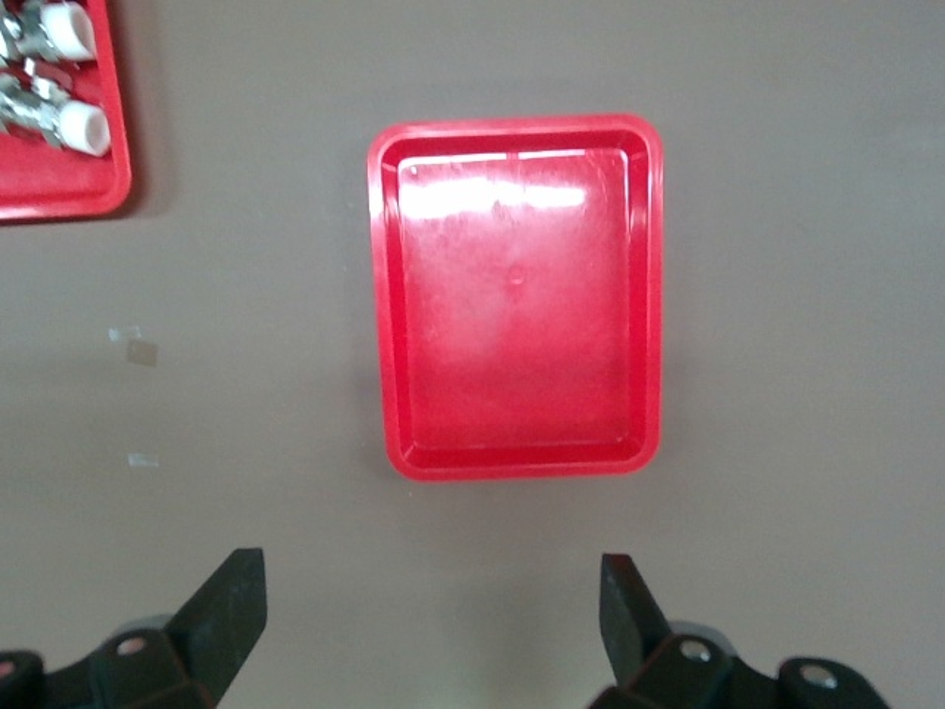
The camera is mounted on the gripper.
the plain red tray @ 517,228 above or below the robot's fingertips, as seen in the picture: Above
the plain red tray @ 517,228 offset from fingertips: Right: 5.4 centimeters / up: 13.7 centimeters / forward: 40.0 centimeters
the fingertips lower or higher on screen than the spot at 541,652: Higher
